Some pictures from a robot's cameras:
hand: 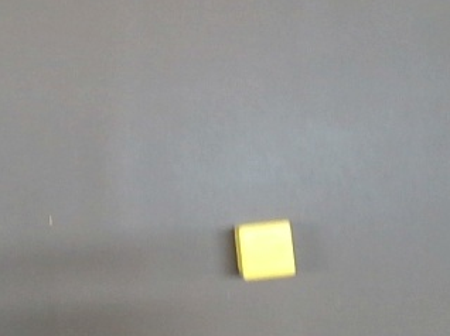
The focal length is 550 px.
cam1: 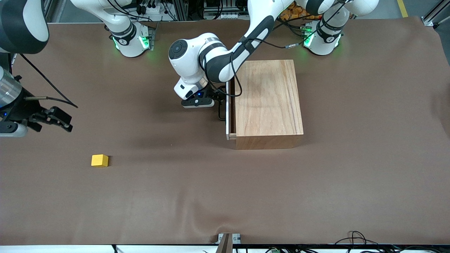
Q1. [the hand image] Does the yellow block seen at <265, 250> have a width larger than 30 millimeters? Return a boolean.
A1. True

